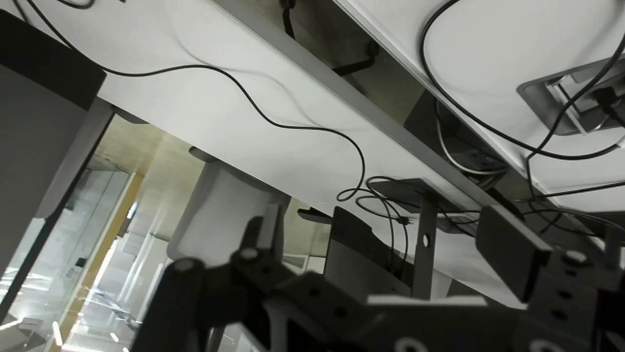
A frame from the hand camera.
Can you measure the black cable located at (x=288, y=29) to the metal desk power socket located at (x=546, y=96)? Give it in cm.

Approx. 118.8 cm.

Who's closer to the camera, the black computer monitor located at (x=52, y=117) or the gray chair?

The black computer monitor.

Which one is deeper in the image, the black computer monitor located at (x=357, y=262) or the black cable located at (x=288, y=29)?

The black cable.

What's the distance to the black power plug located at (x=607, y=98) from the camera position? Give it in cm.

Approx. 49.3 cm.

